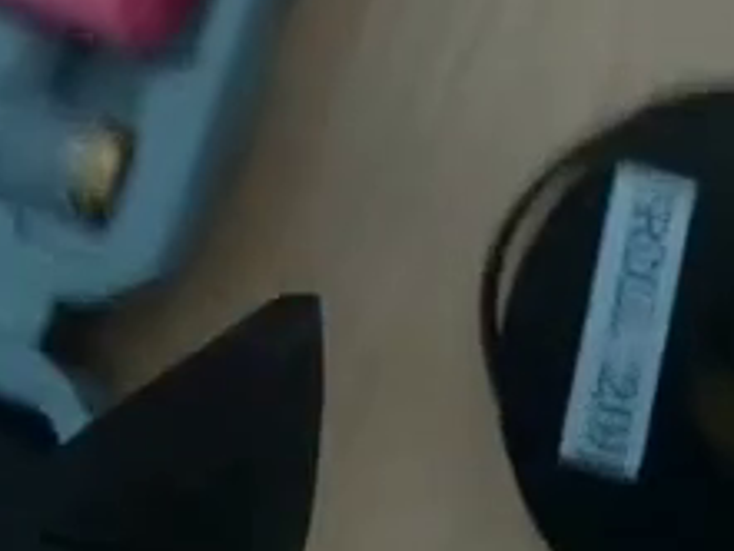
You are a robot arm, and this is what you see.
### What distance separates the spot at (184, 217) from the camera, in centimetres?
14.1 centimetres

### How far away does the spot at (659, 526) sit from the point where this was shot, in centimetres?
13.7 centimetres

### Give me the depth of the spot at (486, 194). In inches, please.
6.2 inches

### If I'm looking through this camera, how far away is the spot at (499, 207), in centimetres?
15.6 centimetres

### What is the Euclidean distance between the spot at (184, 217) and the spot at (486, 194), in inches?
1.7 inches

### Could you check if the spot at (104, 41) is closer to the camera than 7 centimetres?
no

